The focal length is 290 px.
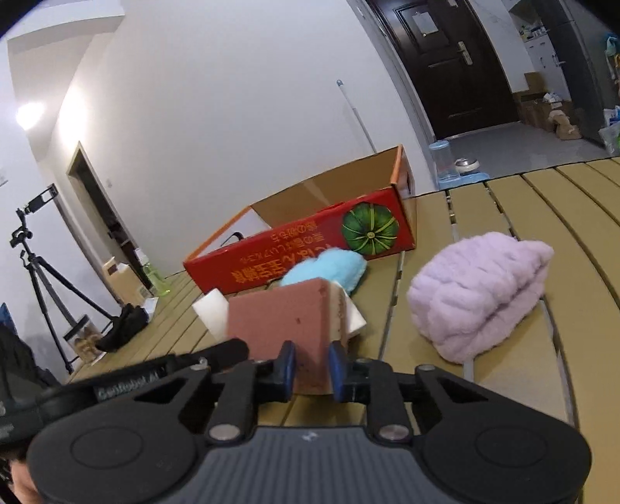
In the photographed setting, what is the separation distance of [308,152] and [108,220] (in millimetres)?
3036

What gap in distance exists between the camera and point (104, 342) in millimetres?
461

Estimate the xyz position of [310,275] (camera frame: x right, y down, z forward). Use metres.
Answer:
(0.000, -0.003, 0.263)

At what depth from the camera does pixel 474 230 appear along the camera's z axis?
25.4 cm

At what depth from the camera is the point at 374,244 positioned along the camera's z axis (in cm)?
28.6

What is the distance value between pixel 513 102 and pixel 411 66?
1.332m

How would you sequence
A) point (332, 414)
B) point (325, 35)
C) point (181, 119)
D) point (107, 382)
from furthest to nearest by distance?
1. point (181, 119)
2. point (325, 35)
3. point (332, 414)
4. point (107, 382)

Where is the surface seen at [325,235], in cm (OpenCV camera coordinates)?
(1.6, -4.6, 29.7)

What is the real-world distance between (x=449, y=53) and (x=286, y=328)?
12.446 feet

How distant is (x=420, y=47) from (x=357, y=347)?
3.759m

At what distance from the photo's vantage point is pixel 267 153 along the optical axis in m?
1.594

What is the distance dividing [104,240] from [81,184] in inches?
34.56

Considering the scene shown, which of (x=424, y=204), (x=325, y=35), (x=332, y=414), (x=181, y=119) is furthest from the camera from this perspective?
(x=181, y=119)

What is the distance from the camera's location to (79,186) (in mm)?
2812

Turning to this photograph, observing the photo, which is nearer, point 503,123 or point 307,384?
point 307,384

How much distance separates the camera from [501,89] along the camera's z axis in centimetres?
229.1

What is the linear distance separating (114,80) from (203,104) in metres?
1.127

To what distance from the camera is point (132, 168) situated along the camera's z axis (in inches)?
82.50

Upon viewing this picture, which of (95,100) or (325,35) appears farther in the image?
(95,100)

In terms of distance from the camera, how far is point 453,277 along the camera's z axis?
0.143m

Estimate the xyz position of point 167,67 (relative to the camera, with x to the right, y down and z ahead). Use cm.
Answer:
(-98.3, -145.5, 139.7)

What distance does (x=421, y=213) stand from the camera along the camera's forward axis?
1.116ft

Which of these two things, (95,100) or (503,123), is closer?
(95,100)
